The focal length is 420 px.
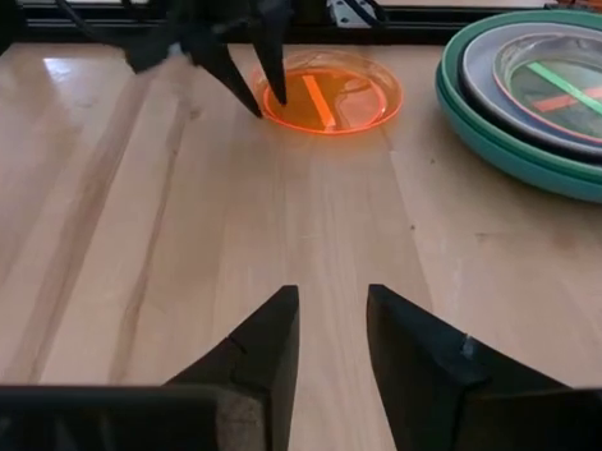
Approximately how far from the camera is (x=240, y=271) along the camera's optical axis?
10.80 inches

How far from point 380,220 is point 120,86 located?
30.7 cm

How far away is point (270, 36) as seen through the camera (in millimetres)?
342

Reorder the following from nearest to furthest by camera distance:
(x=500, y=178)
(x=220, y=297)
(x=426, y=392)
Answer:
1. (x=426, y=392)
2. (x=220, y=297)
3. (x=500, y=178)

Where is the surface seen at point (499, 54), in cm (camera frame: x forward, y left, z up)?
(35.7, -16.9, 14.6)

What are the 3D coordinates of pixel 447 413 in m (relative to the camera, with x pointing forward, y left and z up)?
(0.063, -0.022, -0.029)

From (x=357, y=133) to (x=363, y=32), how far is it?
0.614 ft

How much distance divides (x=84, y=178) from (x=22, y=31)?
286 mm

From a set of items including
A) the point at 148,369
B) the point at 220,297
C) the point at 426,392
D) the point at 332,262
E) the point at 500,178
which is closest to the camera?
the point at 426,392

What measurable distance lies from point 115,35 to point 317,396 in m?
0.464

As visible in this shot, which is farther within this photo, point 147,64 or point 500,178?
point 500,178

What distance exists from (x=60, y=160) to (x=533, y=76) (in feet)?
1.335

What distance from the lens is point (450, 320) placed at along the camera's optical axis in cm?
25.5

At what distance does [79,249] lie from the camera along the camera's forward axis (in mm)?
281

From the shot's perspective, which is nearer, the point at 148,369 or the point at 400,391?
the point at 400,391

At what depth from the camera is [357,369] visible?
232 millimetres

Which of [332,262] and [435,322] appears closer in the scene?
[435,322]

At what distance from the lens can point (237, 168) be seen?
0.345 meters

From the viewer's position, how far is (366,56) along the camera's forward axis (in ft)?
1.589

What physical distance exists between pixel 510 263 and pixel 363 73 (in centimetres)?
26.8

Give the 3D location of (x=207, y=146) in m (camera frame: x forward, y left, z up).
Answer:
(0.363, 0.082, 0.070)

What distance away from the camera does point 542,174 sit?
0.303 m

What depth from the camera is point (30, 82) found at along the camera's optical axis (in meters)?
0.426
